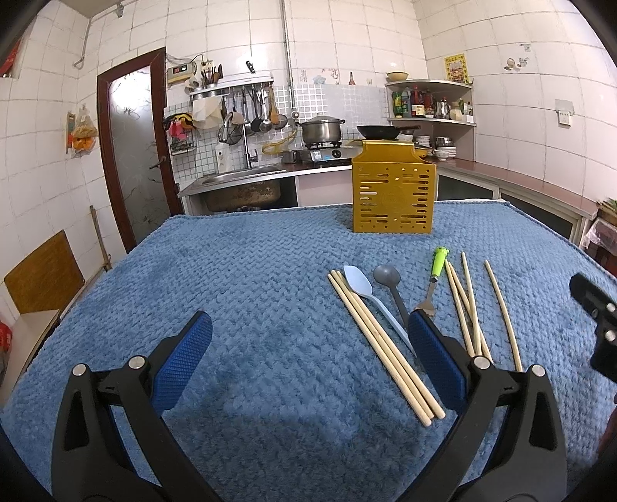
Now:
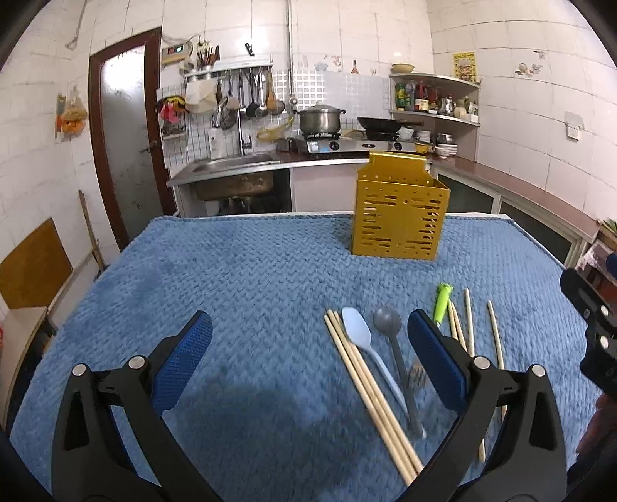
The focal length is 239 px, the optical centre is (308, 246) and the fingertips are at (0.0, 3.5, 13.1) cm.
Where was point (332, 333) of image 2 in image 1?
[335, 287]
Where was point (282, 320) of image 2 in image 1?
[289, 281]
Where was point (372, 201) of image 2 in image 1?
[367, 180]
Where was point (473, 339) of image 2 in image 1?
[472, 290]
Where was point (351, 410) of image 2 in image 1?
[356, 348]
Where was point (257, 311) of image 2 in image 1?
[266, 276]
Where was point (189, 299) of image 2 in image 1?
[202, 272]
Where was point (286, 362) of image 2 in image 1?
[292, 311]
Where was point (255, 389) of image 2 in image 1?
[262, 334]
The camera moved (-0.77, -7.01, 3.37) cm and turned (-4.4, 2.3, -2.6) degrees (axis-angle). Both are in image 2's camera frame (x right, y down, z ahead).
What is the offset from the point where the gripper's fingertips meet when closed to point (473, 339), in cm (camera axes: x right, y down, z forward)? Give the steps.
In image 1: (472, 290)
Lens distortion: too large to triangulate
Estimated depth ≈ 22.0 cm
Right of the camera ≈ 19.9 cm
Down from the camera ≈ 11.2 cm
From the fingertips = (right, down, depth) − fingertips = (19.9, 11.2, 22.0) − (0.0, 3.5, 13.1) = (19.9, 7.7, 8.9) cm
Would the fingertips close on that exact spot? no
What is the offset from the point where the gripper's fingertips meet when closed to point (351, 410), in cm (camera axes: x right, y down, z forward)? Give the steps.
In image 1: (356, 348)
Lens distortion: too large to triangulate
Estimated depth ≈ 17.9 cm
Right of the camera ≈ 3.9 cm
Down from the camera ≈ 15.1 cm
From the fingertips = (right, down, depth) − fingertips = (3.9, 15.1, 17.9) − (0.0, 3.5, 13.1) = (3.9, 11.6, 4.8) cm
Would the fingertips close on that exact spot? no
